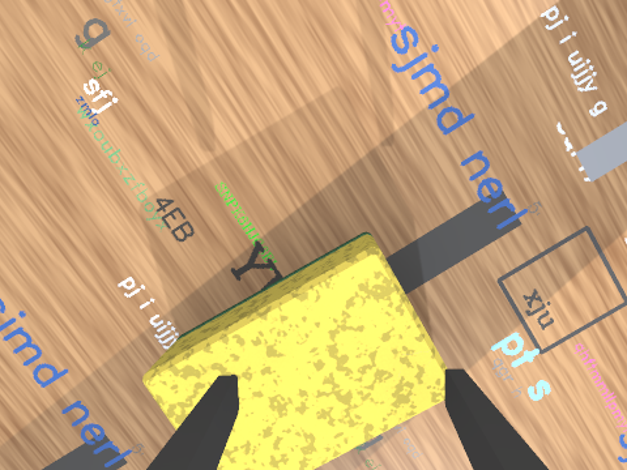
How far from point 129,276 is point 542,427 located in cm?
19.0

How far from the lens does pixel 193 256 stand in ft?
0.59

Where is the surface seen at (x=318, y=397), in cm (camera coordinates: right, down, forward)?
(0.2, 5.6, 14.7)

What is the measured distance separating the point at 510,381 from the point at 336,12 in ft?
0.55

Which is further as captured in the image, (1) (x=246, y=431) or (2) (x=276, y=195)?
(2) (x=276, y=195)

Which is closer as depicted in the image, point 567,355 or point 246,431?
point 246,431

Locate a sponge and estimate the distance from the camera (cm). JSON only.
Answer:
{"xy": [308, 362], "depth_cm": 14.6}

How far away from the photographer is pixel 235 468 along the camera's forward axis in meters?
0.15

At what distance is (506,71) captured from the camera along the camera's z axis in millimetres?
163

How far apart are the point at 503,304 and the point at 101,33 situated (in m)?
0.19

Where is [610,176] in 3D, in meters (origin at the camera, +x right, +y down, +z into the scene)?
(0.121, -0.024, 0.167)

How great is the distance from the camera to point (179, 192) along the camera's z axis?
17.7 centimetres

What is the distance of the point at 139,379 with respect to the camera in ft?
0.62

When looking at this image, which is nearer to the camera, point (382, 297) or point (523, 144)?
point (382, 297)

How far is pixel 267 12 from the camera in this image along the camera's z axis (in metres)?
0.17

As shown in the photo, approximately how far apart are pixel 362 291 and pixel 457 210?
6.0 cm

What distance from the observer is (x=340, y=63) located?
166 mm

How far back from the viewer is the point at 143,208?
178 millimetres
